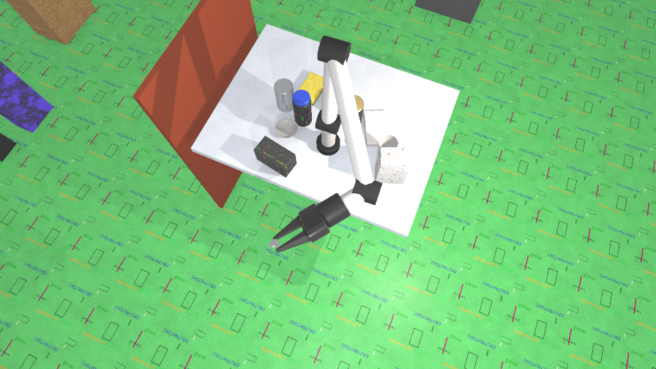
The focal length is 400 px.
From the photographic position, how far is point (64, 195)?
6.980ft

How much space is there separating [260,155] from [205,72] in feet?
1.281

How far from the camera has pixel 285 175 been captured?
135.7 cm

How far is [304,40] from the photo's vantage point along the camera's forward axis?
1591mm

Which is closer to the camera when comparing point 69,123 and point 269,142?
point 269,142

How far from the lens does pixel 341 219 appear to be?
1.053 m

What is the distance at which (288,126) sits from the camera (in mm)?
1445

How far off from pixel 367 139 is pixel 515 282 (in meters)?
1.165

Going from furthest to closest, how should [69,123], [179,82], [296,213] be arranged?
[69,123] > [296,213] > [179,82]

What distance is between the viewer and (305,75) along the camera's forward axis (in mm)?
1531

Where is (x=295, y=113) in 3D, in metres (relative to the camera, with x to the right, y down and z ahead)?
(-0.112, -0.245, 1.376)

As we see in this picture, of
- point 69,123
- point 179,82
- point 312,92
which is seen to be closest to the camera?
point 179,82

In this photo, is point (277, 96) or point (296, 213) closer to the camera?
point (277, 96)

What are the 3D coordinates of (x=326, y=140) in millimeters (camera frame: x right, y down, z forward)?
(-4, -146, 1339)

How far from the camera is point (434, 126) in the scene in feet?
4.771

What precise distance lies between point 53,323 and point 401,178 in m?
1.774

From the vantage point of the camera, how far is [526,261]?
2.020 m

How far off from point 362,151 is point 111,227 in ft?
5.298

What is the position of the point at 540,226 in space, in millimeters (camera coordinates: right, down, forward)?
(1106, 219, 2086)

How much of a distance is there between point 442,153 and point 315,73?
103.2cm

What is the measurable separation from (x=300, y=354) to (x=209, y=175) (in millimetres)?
924

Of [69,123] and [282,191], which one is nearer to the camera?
[282,191]

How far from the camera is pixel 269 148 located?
1330 millimetres
